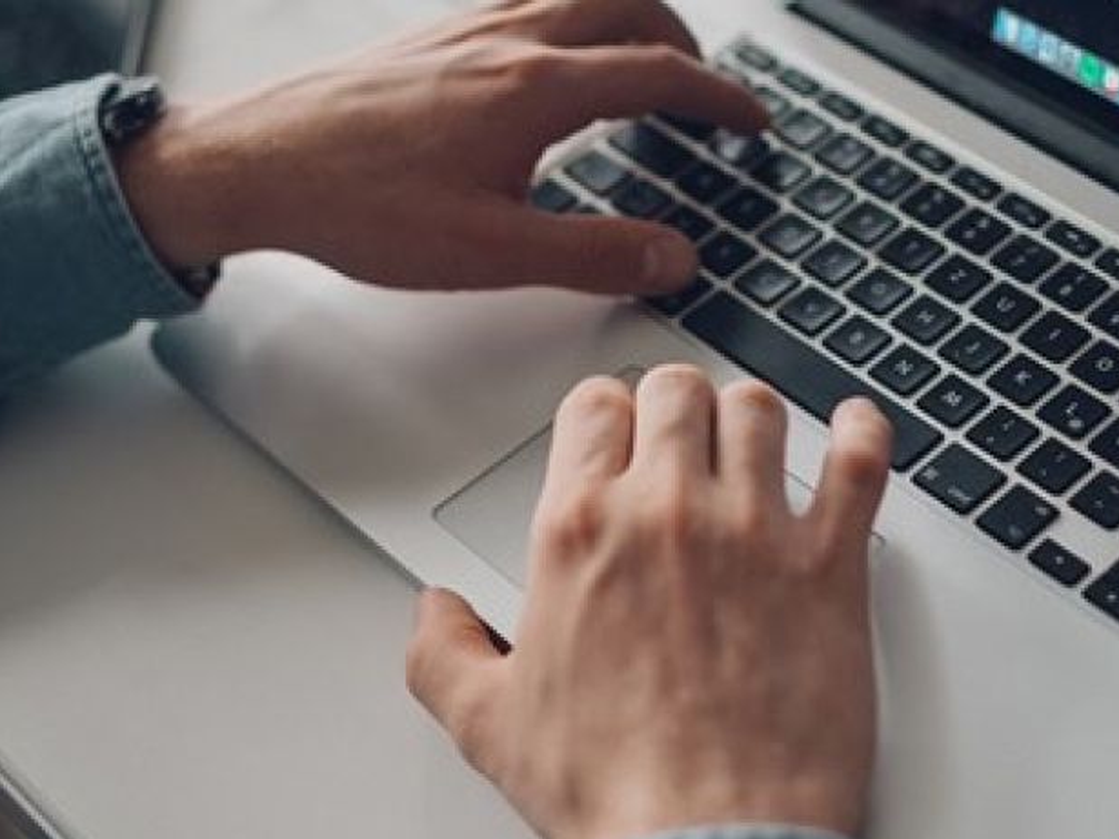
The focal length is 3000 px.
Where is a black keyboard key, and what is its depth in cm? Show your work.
Location: (801, 370)
Edge pixels: (694, 308), (934, 446)
Apparent size = sqrt((934 - 694)^2 + (446 - 308)^2) = 277 px
Physical size: about 8.2 cm
Depth = focal length * physical size / apparent size = 3000 * 8.2 / 277 = 88.8 cm
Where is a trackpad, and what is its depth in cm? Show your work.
Location: (515, 503)
Edge pixels: (435, 512), (881, 537)
Apparent size = sqrt((881 - 435)^2 + (537 - 512)^2) = 447 px
Physical size: about 12.9 cm
Depth = focal length * physical size / apparent size = 3000 * 12.9 / 447 = 86.6 cm
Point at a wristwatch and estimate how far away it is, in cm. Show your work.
Location: (135, 124)
Edge pixels: (119, 80), (204, 297)
Apparent size = sqrt((204 - 119)^2 + (297 - 80)^2) = 233 px
Physical size: about 7.0 cm
Depth = focal length * physical size / apparent size = 3000 * 7.0 / 233 = 90.1 cm
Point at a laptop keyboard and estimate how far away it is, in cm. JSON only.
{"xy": [1012, 357], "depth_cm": 87.7}
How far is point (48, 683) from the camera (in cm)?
83.6
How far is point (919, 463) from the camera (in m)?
0.86
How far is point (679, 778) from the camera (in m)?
0.76
